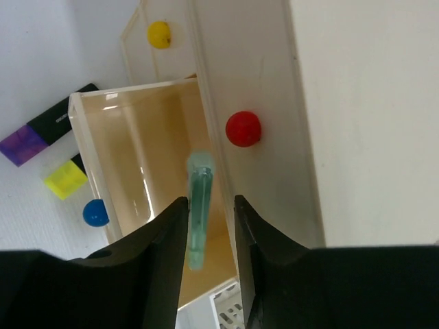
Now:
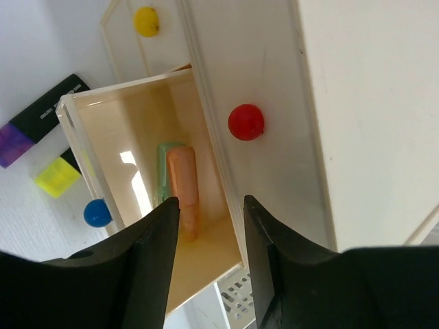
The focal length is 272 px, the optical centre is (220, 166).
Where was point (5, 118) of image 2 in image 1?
[24, 120]
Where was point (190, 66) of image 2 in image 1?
[196, 74]
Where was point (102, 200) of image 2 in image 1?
[101, 200]
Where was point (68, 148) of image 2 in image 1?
[78, 152]
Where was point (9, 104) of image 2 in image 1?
[29, 107]
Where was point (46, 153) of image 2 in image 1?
[58, 156]
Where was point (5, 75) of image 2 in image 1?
[28, 81]
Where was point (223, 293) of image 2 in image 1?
[222, 314]
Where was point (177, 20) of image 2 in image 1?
[186, 32]
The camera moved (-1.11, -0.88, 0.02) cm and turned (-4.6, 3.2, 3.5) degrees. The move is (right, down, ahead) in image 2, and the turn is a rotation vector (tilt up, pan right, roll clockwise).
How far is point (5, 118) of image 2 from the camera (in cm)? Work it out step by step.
Match in image 1: (24, 120)
Lens distortion: small
Without the rotation = (24, 120) rotated by (4.6, -3.2, -3.5) degrees = (-7, 108)
Shift in x = -7 - 5 = -12 px
Pixels from centre = -7 - 220 = -227 px
Depth = (focal length · move right - pixels from centre · move ahead) / shift = (272 · (-1.11) - (-227) · 0.02) / (-12) = (-301.92 - (-4.54)) / (-12) = -297.38 / (-12) = 24.8 cm
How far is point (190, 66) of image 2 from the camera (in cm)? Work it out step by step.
Match in image 1: (196, 74)
Lens distortion: small
Without the rotation = (196, 74) rotated by (4.6, -3.2, -3.5) degrees = (173, 50)
Shift in x = 173 - 190 = -17 px
Pixels from centre = 173 - 220 = -47 px
Depth = (focal length · move right - pixels from centre · move ahead) / shift = (272 · (-1.11) - (-47) · 0.02) / (-17) = (-301.92 - (-0.94)) / (-17) = -300.98 / (-17) = 17.7 cm
